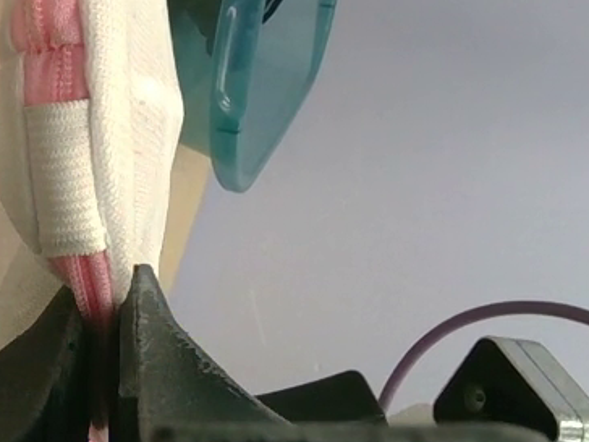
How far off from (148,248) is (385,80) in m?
0.723

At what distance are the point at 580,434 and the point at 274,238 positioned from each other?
0.568m

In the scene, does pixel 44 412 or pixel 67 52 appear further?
pixel 67 52

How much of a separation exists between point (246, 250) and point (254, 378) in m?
0.137

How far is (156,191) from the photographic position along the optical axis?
14.1cm

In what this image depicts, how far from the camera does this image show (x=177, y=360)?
95mm

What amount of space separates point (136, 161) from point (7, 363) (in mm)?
50

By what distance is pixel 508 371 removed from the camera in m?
0.254

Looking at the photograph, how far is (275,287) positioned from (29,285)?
0.660 meters

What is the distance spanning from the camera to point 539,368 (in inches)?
10.11

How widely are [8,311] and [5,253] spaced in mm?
11

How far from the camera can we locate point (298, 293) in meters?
0.778

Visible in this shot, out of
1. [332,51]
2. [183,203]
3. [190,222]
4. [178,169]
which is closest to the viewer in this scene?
[178,169]

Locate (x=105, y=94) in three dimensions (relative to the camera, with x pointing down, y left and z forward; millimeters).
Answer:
(-20, 30, 105)

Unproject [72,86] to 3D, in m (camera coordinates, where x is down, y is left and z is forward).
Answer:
(-0.021, 0.034, 0.102)

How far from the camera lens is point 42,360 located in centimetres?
9.2

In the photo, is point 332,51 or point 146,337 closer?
point 146,337

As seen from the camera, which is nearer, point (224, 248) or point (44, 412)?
point (44, 412)

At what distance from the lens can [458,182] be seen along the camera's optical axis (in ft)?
2.627

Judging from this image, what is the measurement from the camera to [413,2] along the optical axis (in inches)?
33.33

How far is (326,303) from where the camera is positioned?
77.5 cm

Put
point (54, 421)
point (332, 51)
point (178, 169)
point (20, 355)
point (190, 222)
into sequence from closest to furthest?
point (54, 421) → point (20, 355) → point (178, 169) → point (190, 222) → point (332, 51)

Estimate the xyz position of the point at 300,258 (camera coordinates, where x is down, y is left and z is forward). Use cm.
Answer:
(4.0, -0.2, 78.5)
